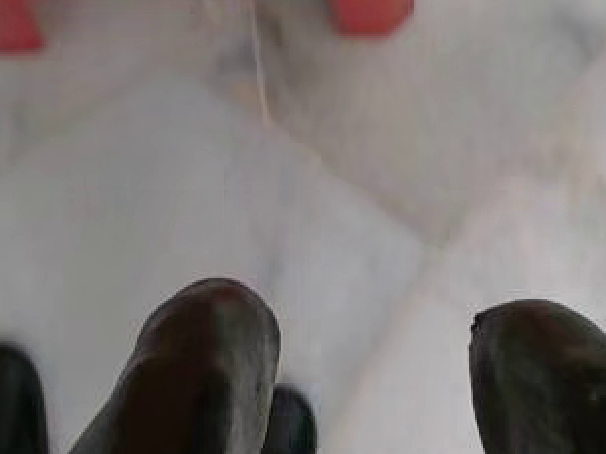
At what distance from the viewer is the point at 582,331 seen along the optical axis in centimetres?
8.6

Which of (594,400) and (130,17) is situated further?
(130,17)

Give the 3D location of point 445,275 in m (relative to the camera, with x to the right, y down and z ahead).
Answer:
(0.113, 0.038, 0.642)

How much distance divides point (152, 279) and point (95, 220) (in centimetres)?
6.4

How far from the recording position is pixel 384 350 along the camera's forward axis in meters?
0.64

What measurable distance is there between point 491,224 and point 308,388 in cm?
19.5

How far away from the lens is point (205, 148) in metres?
0.65

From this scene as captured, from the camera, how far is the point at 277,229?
2.115ft

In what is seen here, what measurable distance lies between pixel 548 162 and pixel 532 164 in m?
0.01

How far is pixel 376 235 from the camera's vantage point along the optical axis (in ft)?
2.11

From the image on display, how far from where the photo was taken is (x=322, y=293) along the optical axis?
641mm

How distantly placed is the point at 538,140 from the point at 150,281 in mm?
328

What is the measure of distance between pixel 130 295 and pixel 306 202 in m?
0.16

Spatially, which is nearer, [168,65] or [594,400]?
[594,400]

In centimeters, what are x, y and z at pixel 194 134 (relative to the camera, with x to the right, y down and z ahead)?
(-8.6, -7.4, 64.9)

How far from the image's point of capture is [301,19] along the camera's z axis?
65.4cm

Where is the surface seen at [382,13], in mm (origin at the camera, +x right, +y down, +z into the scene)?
(58, -157, 602)

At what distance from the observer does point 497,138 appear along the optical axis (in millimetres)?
649

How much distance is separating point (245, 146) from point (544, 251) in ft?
0.83

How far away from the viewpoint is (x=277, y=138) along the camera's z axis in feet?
2.13
